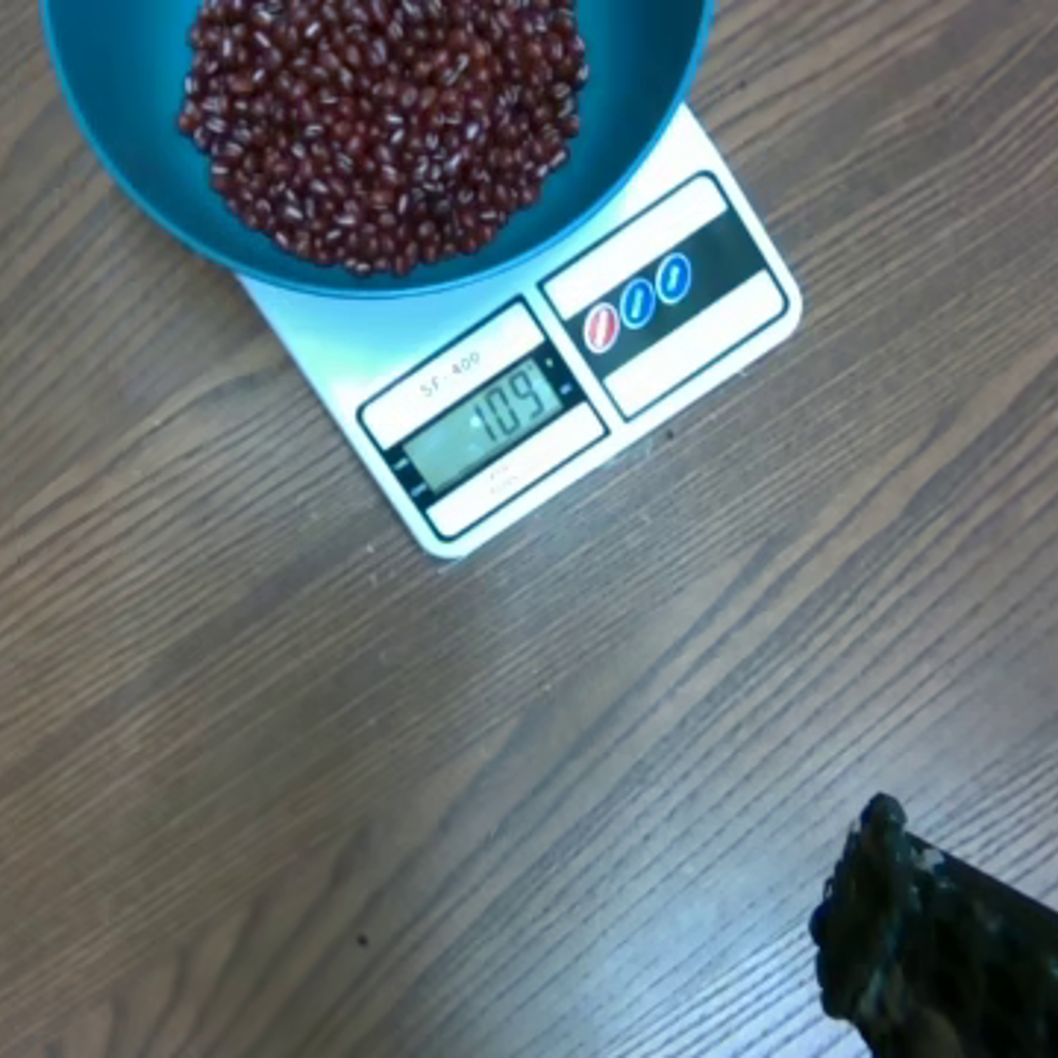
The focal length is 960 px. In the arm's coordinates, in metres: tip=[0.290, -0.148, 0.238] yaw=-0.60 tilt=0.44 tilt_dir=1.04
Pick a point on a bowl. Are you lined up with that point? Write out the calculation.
Bowl: pixel (119, 42)
Where the gripper would land: (410, 617)
Offset right in the picture ≈ -0.082 m
Offset up in the picture ≈ 0.167 m
Picture right, in the arm's axes = (cos(yaw), sin(yaw)) = (cos(-0.60), sin(-0.60)) = (0.825, -0.565)
Picture up, in the arm's axes = (-sin(yaw), cos(yaw)) = (0.565, 0.825)
Move = offset right * picture right + offset up * picture up = -0.082 * (0.825, -0.565) + 0.167 * (0.565, 0.825) = (0.027, 0.184) m
New position = tip + move = (0.290, -0.148) + (0.027, 0.184) = (0.317, 0.036) m
Length of the move = sqrt(0.027^2 + 0.184^2) = 0.186 m
Lined up (within 0.02 m)? 0.186 >= 0.02, so no
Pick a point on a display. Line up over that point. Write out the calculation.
Display: pixel (512, 407)
Where the gripper would land: (410, 617)
Offset right in the picture ≈ 0.033 m
Offset up in the picture ≈ 0.074 m
Picture right, in the arm's axes = (cos(yaw), sin(yaw)) = (cos(-0.60), sin(-0.60)) = (0.825, -0.565)
Picture up, in the arm's axes = (-sin(yaw), cos(yaw)) = (0.565, 0.825)
Move = offset right * picture right + offset up * picture up = 0.033 * (0.825, -0.565) + 0.074 * (0.565, 0.825) = (0.069, 0.042) m
New position = tip + move = (0.290, -0.148) + (0.069, 0.042) = (0.359, -0.106) m
Length of the move = sqrt(0.069^2 + 0.042^2) = 0.081 m
Lined up before moving (within 0.02 m)? 0.081 >= 0.02, so no
